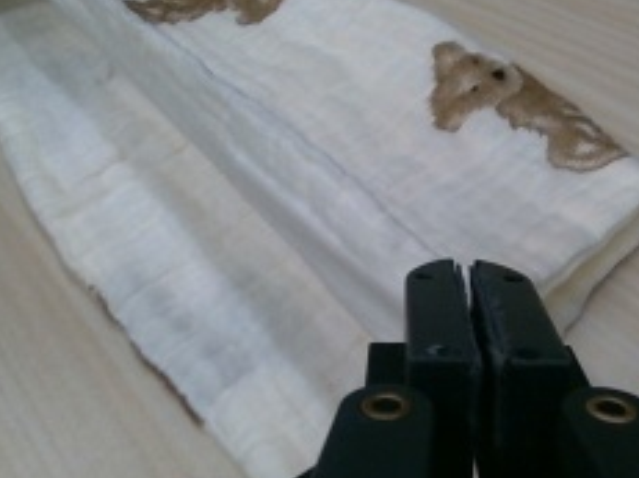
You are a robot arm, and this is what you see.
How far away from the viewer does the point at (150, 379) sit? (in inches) About 6.8 in
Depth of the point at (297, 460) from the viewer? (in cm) About 13.7 cm
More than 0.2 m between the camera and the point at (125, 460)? No
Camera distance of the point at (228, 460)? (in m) About 0.150 m
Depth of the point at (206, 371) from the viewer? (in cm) About 16.9 cm
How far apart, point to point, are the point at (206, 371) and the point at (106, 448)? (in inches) About 1.2 in
